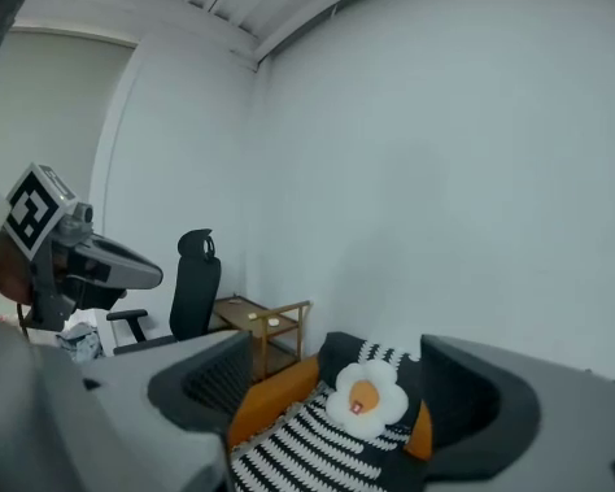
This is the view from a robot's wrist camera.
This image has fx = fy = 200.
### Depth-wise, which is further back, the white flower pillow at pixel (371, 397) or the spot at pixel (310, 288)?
the spot at pixel (310, 288)

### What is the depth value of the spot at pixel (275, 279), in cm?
130.2 cm

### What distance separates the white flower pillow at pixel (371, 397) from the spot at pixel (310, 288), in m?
0.613 m

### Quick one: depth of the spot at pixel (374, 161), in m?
0.818 m

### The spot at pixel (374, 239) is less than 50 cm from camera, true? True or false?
false

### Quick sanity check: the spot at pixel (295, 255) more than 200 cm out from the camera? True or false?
false

